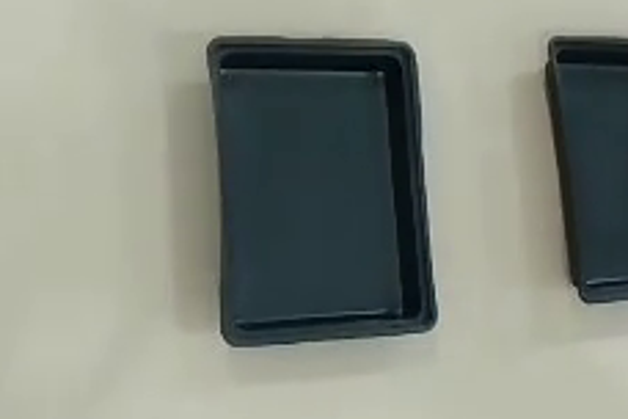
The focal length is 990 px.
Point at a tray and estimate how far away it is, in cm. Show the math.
Pixel: (318, 117)
Edge pixels: (221, 193), (422, 184)
Size in pixels = sqrt((422 - 221)^2 + (193 - 184)^2) = 201 px
True size: about 13.0 cm
Depth = focal length * true size / size in pixels = 990 * 13.0 / 201 = 64.0 cm
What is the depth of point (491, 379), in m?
0.673
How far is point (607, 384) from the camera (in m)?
0.701
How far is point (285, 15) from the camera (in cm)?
64.7
